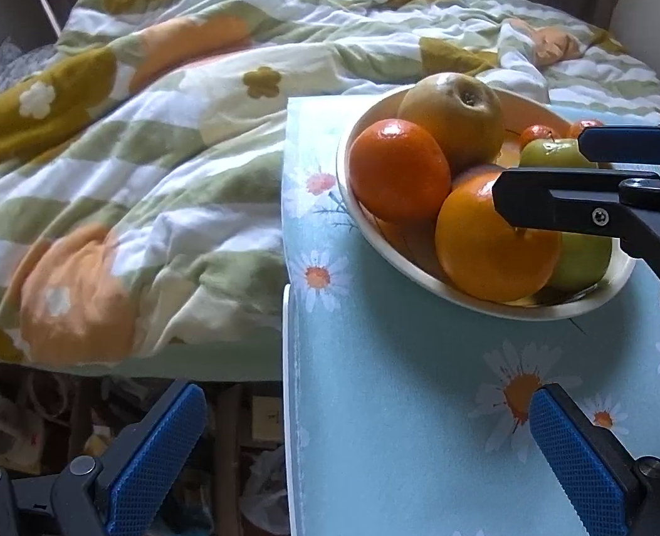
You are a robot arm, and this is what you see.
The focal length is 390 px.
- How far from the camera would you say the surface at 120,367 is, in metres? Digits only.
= 0.491
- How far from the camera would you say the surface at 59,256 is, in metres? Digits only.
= 0.462
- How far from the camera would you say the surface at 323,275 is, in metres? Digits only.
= 0.217
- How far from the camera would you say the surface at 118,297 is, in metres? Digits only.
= 0.435
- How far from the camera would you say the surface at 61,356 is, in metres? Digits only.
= 0.446
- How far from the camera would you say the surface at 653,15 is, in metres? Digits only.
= 0.720
